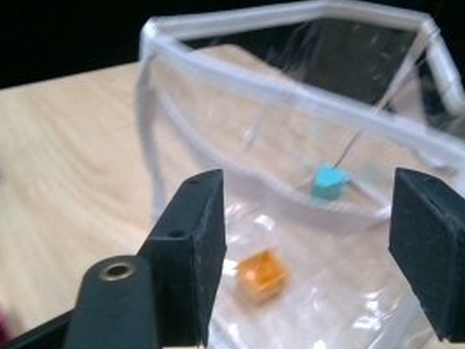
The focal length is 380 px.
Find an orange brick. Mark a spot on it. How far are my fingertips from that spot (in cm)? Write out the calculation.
Where the fingertips would meet: pixel (308, 193), depth ≈ 11.2 cm
Orange brick: pixel (261, 275), depth ≈ 31.2 cm
Ahead = object depth - fingertip depth = 31.2 - 11.2 = 20.0 cm
Right of the fingertips ≈ -2.2 cm
Down from the fingertips ≈ 7.9 cm
Distance = √(ahead² + right² + down²) = √(20.0² + (-2.2)² + 7.9²) = 21.6 cm
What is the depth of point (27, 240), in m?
0.329
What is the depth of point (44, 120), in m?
0.460
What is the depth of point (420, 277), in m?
0.085
